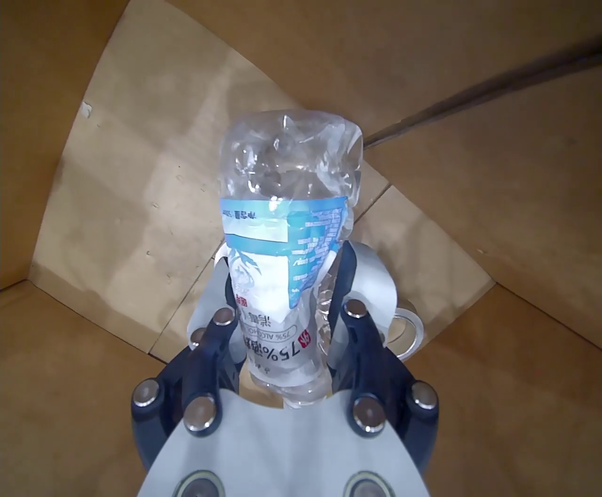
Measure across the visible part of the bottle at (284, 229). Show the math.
Actual size ~ 12.2 cm
Edges: (272, 389), (294, 110)
Size in the image = sqrt((294 - 272)**2 + (389 - 110)**2) = 280 px
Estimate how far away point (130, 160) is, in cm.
13.8
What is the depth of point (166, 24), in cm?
11.3
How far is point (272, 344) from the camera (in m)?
0.097
